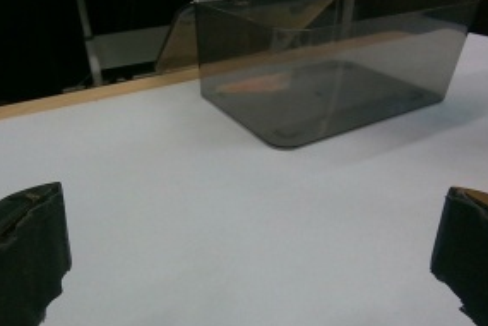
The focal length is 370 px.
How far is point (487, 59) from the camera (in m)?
0.500
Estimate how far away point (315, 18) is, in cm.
46.5
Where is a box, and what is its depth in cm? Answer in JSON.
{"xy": [327, 55], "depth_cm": 28.3}
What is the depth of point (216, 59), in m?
0.363
